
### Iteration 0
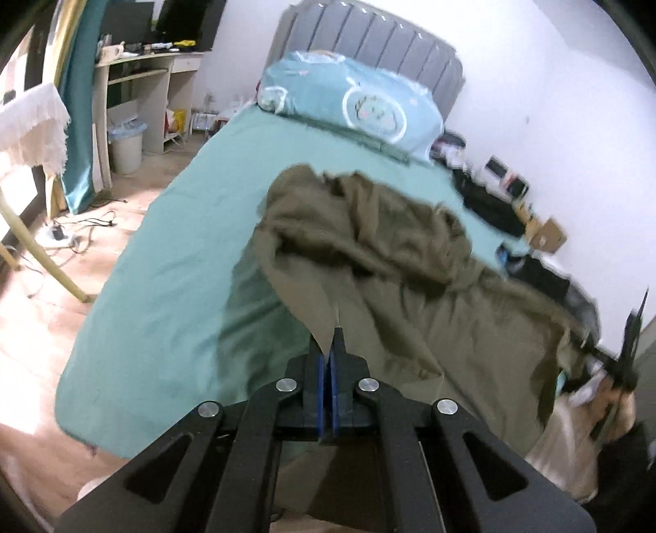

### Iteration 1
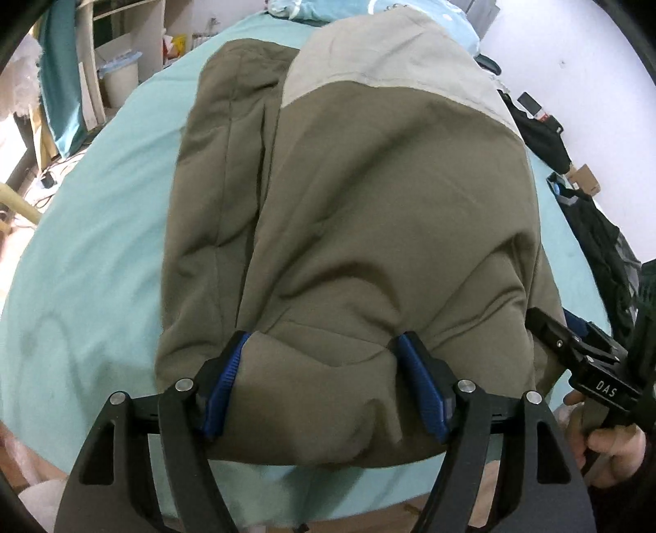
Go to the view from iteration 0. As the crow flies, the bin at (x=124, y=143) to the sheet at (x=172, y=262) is one hundred twenty-three centimetres.
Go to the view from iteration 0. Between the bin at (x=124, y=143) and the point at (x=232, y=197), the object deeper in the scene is the bin at (x=124, y=143).
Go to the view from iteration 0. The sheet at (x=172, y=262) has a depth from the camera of thirty-one centimetres.
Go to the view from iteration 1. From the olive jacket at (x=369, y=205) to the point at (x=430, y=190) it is three centimetres.
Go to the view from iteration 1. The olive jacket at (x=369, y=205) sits eleven centimetres from the camera.
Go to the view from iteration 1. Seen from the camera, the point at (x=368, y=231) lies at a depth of ten centimetres.
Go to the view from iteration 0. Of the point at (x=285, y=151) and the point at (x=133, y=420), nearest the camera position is the point at (x=133, y=420).
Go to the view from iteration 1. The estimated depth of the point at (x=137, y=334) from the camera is eleven centimetres.
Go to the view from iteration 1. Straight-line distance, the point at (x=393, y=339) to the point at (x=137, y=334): thirteen centimetres.
